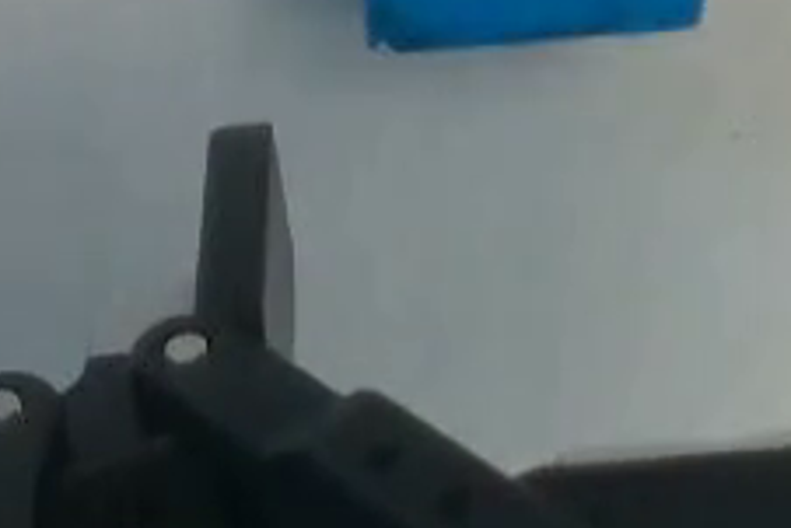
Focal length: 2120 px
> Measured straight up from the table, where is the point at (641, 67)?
0mm
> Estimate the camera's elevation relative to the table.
326mm
